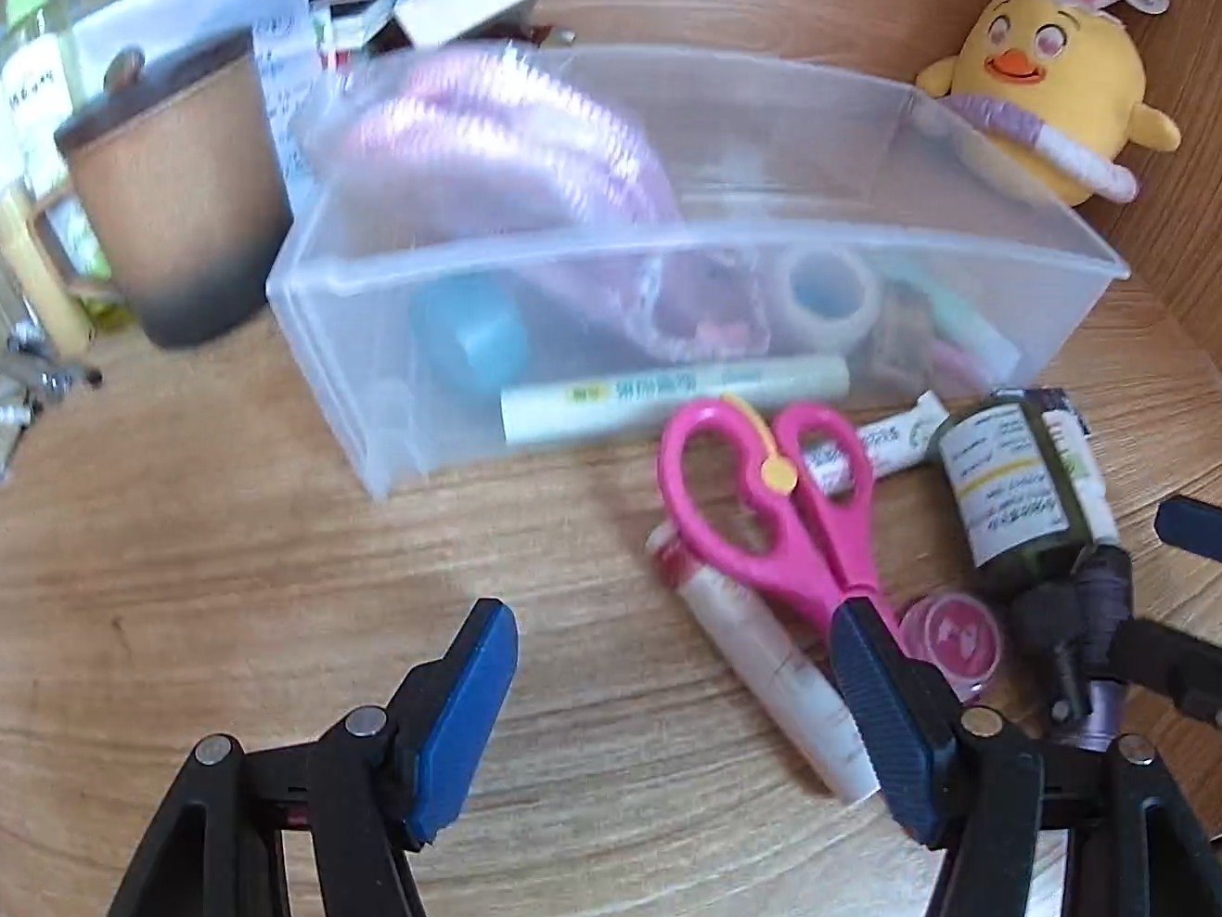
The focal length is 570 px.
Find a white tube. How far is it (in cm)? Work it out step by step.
Position in the image: (791, 690)
Edges: (741, 680), (792, 639)
Span in pixels = √((792 - 741)² + (680 - 639)²) = 65 px
Physical span ≈ 1.5 cm
Distance from the camera = focal length × physical span / span in pixels = 570 × 1.5 / 65 = 13.2 cm
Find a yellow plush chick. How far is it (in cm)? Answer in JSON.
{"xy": [1044, 53], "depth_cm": 24.0}
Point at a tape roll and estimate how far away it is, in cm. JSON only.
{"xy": [822, 291], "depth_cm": 13.4}
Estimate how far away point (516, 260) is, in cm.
10.0
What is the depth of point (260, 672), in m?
0.11
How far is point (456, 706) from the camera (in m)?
0.08
